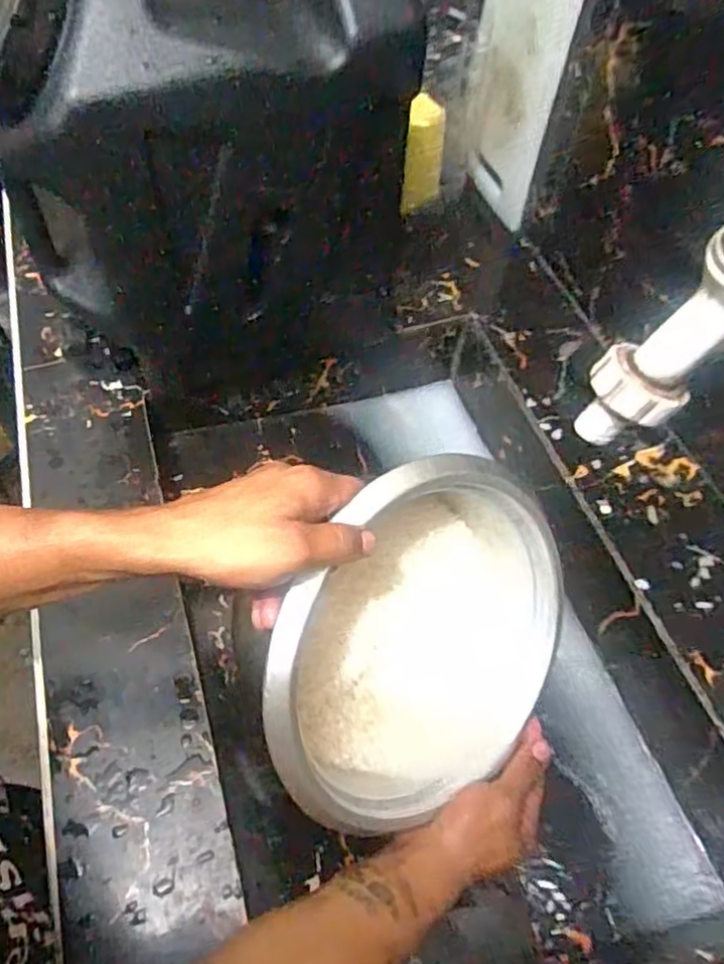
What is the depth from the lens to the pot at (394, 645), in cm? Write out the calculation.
Opposite edges: (416, 460), (416, 828)
Real span parallel to the image plane: about 27.0 cm
Span in pixels = 828 - 460 = 368 px
Focal length: about 670 px
Depth = focal length * real span / span in pixels = 670 * 27.0 / 368 = 49.2 cm
